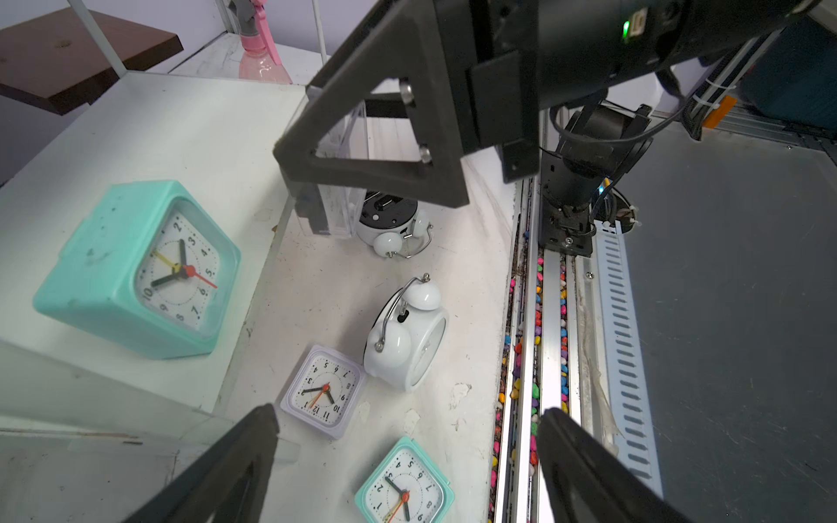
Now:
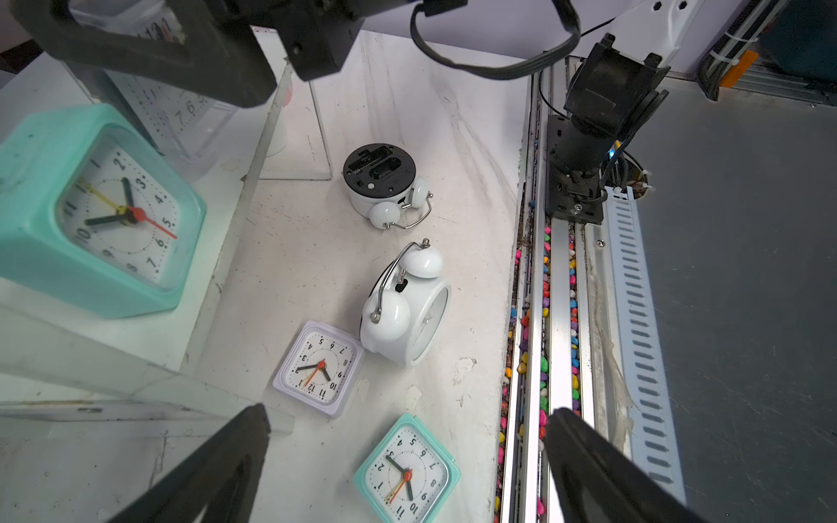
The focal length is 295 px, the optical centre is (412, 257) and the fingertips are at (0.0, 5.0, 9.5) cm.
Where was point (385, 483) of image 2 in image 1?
[384, 503]
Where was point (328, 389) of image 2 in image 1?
[332, 412]
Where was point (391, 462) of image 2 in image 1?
[390, 483]
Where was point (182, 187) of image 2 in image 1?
[224, 241]
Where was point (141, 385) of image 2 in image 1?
[186, 429]
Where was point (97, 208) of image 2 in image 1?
[159, 269]
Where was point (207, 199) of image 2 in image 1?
[241, 248]
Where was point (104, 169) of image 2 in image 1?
[167, 234]
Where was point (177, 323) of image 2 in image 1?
[211, 366]
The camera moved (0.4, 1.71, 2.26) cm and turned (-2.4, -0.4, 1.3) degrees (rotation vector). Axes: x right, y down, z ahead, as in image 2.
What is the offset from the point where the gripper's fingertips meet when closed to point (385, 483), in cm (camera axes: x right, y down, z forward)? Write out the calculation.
Match in image 1: (384, 503)
Lens distortion: small
Without the rotation = (384, 503) rotated by (2.4, 0.4, -1.3) degrees = (392, 483)
Shift in x = 392 - 385 = 7 px, too small to triangulate
Estimated depth ≈ 22.3 cm
Right of the camera ≈ -2.0 cm
Down from the camera ≈ 16.0 cm
Offset = (right, down, depth) - fingertips = (-2.0, 16.0, 22.3) - (0.0, 5.0, 9.5) = (-2.0, 11.0, 12.8) cm
Is that point where the fingertips would close? no
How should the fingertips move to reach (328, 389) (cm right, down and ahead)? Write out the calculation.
Match in image 1: (332, 412)
Lens distortion: small
Without the rotation = (332, 412) rotated by (2.4, 0.4, -1.3) degrees = (339, 398)
Shift in x = 339 - 328 = 11 px
Pixels from centre = 339 - 412 = -73 px
Depth = (focal length × move right - pixels from centre × move ahead) / shift = (295 × 0.4 - (-73) × 2.26) / 11 = (118 - (-164.98)) / 11 = 282.98 / 11 = 25.7 cm
Right of the camera ≈ -7.3 cm
Down from the camera ≈ 10.8 cm
Offset = (right, down, depth) - fingertips = (-7.3, 10.8, 25.7) - (0.0, 5.0, 9.5) = (-7.3, 5.8, 16.2) cm
Is that point where the fingertips would close? no
